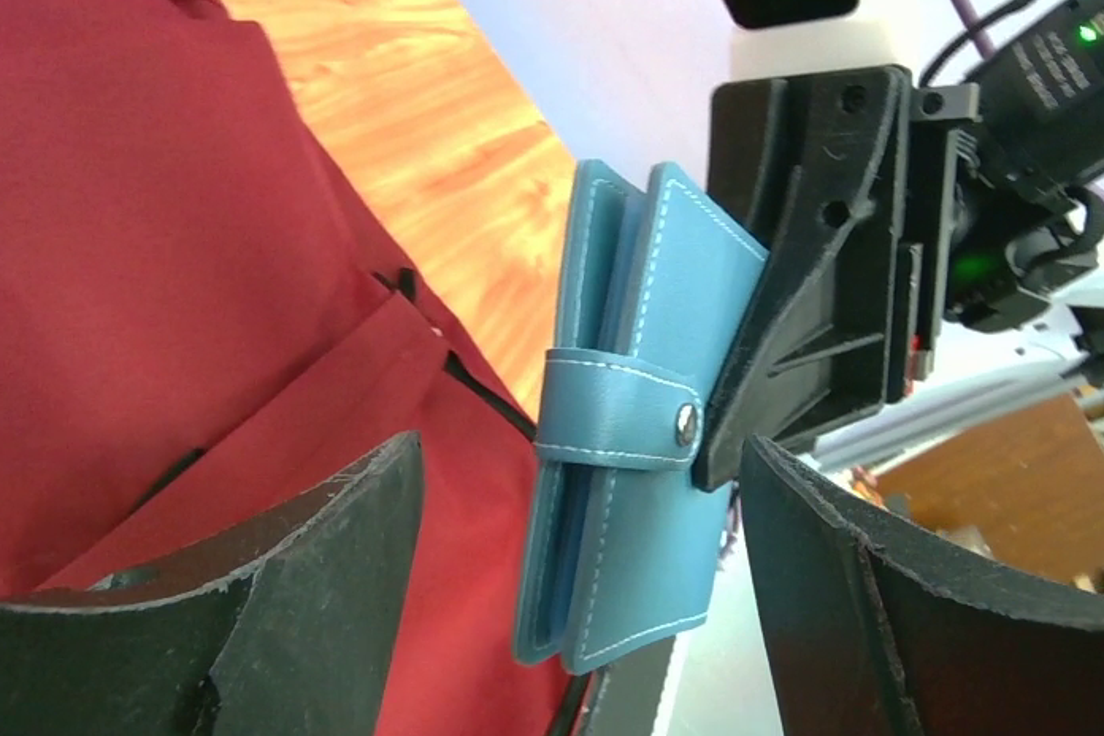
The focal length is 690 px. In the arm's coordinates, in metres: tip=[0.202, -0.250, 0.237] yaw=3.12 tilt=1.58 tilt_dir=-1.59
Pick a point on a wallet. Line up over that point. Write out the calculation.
Wallet: at (624, 456)
Going straight down, the gripper lands at: (580, 447)
Gap right in the picture: about 0.001 m
Gap up in the picture: about -0.007 m
Picture right, in the arm's axes = (cos(yaw), sin(yaw)) = (cos(3.12), sin(3.12)) = (-1.000, 0.022)
Picture up, in the arm's axes = (-sin(yaw), cos(yaw)) = (-0.022, -1.000)
Move = gap right * picture right + gap up * picture up = 0.001 * (-1.000, 0.022) + (-0.007) * (-0.022, -1.000) = (-0.001, 0.007) m
Target = tip + move = (0.202, -0.250) + (-0.001, 0.007) = (0.201, -0.243) m
Distance to move = sqrt((-0.001)^2 + 0.007^2) = 0.007 m
Already lined up (within 0.02 m)? 0.007 < 0.02, so yes
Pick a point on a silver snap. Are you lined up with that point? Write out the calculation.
Silver snap: at (687, 427)
Going straight down, the gripper lands at: (580, 447)
Gap right in the picture: about 0.019 m
Gap up in the picture: about 0.006 m
Picture right, in the arm's axes = (cos(yaw), sin(yaw)) = (cos(3.12), sin(3.12)) = (-1.000, 0.022)
Picture up, in the arm's axes = (-sin(yaw), cos(yaw)) = (-0.022, -1.000)
Move = gap right * picture right + gap up * picture up = 0.019 * (-1.000, 0.022) + 0.006 * (-0.022, -1.000) = (-0.019, -0.006) m
Target = tip + move = (0.202, -0.250) + (-0.019, -0.006) = (0.183, -0.256) m
Distance to move = sqrt((-0.019)^2 + (-0.006)^2) = 0.01992 m
Lined up (within 0.02 m)? 0.01992 < 0.02, so yes
